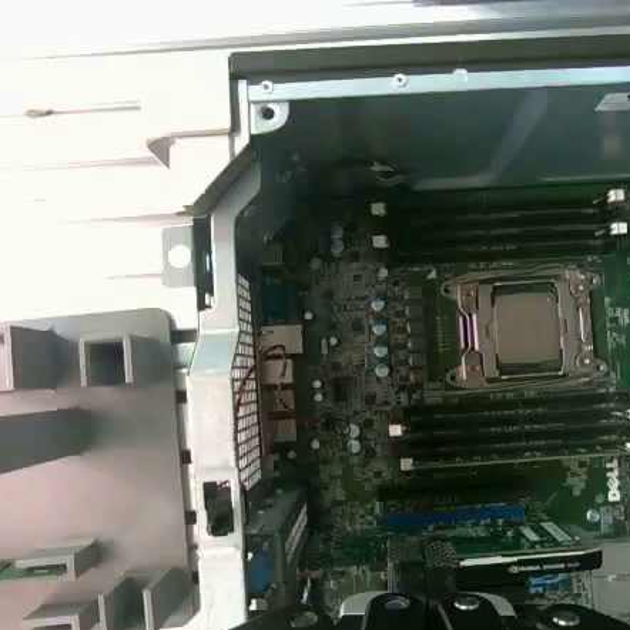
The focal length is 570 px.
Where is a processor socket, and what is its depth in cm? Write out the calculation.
Pixel: (525, 327)
Edges: (460, 332), (590, 321)
Apparent span = sqrt((590 - 460)**2 + (332 - 321)**2) = 130 px
Physical span ~ 8.3 cm
Distance from the camera = focal length * physical span / apparent span = 570 * 8.3 / 130 = 36.4 cm
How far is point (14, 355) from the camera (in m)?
0.328
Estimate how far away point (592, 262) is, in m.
0.361
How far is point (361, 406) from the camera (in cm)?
35.5
